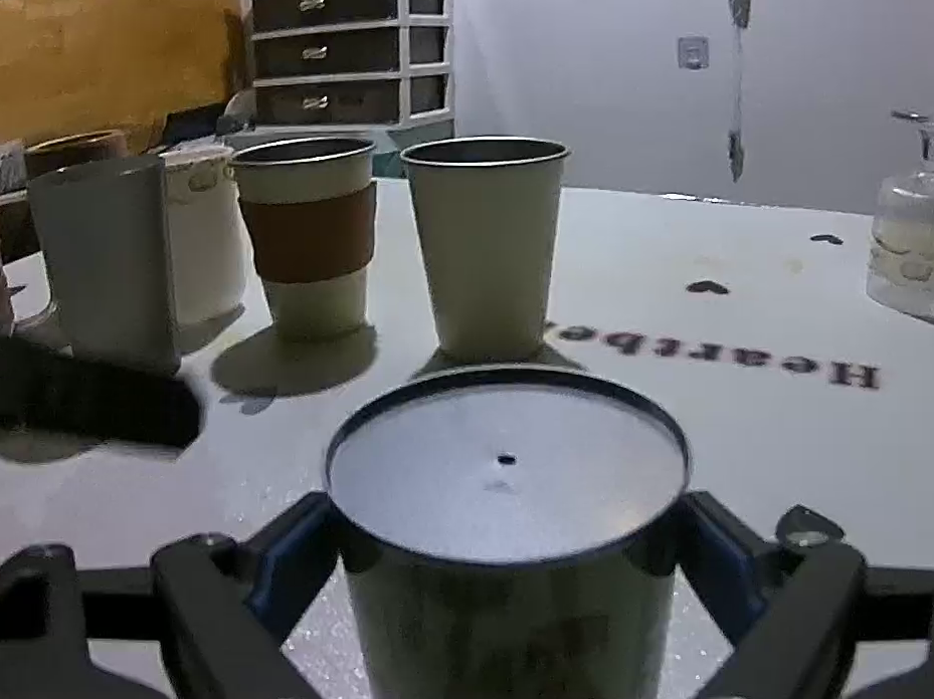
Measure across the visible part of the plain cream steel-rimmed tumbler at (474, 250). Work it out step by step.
Real size ≈ 6.4 cm
Endpoints: (421, 253), (555, 246)
Apparent size = √((555 - 421)² + (253 - 246)²) = 134 px
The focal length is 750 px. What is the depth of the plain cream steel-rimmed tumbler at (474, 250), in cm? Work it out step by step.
Distance = focal length × real size / apparent size = 750 × 6.4 / 134 = 35.8 cm
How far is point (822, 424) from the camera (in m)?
0.301
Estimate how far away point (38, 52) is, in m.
1.055
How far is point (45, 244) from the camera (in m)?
0.310
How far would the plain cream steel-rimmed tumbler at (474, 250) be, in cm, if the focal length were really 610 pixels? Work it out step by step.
Distance = focal length × real size / apparent size = 610 × 6.4 / 134 = 29.1 cm
